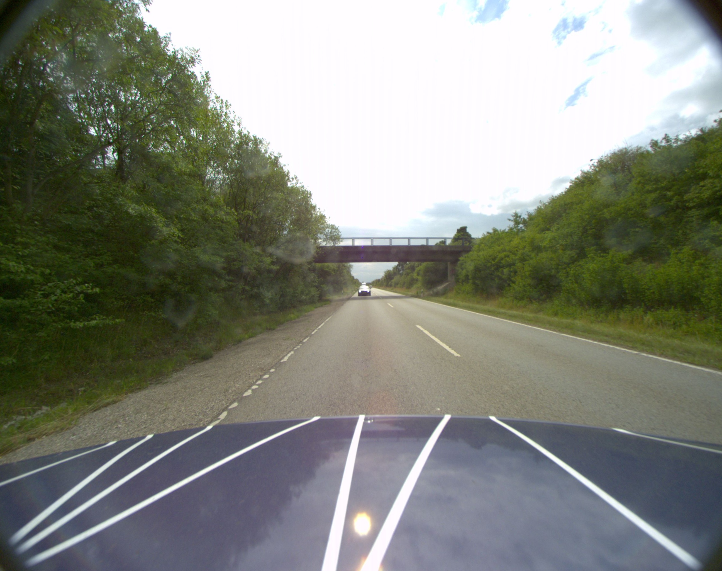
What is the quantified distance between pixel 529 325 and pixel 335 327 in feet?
24.4

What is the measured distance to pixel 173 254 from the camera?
6316 mm

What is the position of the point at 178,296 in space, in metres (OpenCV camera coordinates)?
(-6.01, 0.25, 8.29)

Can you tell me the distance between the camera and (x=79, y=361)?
5149 millimetres

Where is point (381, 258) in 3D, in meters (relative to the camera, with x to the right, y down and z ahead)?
(2.50, -3.96, 33.90)

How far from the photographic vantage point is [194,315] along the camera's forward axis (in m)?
9.43

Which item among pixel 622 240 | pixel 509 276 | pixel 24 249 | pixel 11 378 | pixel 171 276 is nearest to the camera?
pixel 11 378

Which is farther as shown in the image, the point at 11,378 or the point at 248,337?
the point at 248,337

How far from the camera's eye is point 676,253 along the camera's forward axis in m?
10.4

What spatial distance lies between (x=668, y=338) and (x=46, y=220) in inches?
676

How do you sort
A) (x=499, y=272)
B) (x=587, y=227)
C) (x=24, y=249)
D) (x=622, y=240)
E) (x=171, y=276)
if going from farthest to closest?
(x=499, y=272)
(x=587, y=227)
(x=622, y=240)
(x=171, y=276)
(x=24, y=249)

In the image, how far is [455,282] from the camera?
30627 millimetres

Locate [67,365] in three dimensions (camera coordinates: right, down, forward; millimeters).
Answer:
(-5694, 1488, 4892)

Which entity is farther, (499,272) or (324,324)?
(499,272)

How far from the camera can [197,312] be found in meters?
9.11

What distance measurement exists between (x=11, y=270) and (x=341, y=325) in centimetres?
838

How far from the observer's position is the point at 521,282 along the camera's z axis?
16.0 meters

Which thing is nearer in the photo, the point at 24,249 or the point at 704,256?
the point at 24,249

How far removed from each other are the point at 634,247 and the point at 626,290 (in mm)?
4602

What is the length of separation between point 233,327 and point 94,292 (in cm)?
470

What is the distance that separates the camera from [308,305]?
2221 cm

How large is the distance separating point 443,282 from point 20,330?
40275mm

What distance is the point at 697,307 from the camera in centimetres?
797
